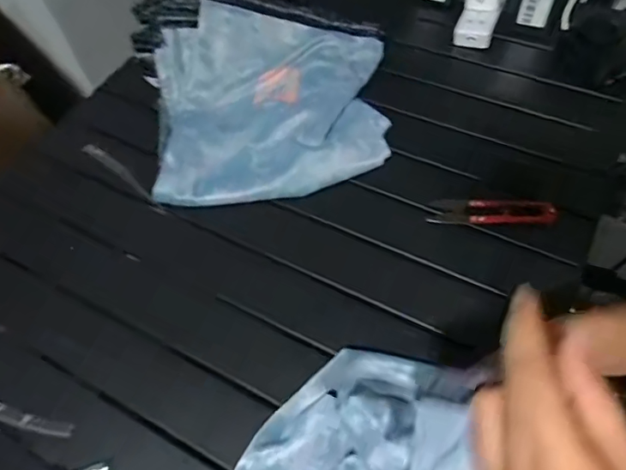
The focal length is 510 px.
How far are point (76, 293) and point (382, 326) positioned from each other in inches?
11.34

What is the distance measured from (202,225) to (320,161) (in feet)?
0.443

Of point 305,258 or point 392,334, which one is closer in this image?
point 392,334

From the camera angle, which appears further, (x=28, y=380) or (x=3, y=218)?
(x=3, y=218)

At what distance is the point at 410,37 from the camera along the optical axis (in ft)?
2.219

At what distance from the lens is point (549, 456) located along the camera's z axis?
0.599ft

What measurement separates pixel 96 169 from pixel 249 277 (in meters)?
0.228

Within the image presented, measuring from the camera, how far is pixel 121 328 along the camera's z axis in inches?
17.86

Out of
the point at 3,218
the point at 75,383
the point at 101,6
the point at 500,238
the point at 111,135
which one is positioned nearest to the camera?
the point at 75,383

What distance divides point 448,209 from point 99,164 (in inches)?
14.93

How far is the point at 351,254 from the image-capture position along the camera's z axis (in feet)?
1.588

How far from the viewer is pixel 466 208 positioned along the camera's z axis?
493 mm

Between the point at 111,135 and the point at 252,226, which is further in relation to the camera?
the point at 111,135

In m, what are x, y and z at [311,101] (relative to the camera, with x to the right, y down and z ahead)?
(-0.001, -0.144, 0.549)

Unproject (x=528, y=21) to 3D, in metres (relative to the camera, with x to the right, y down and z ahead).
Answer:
(0.263, -0.261, 0.620)

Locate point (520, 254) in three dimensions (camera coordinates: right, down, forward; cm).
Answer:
(19.4, 1.8, 47.5)

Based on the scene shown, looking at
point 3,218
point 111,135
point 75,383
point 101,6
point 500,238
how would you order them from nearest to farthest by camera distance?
point 75,383
point 500,238
point 3,218
point 111,135
point 101,6

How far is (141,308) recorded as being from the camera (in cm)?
46.8

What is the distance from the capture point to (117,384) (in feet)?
1.390

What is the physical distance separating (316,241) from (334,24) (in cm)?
28.7

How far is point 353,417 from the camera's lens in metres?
0.357

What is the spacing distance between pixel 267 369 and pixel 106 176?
11.32 inches

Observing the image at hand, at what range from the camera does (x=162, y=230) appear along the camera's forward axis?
514 mm
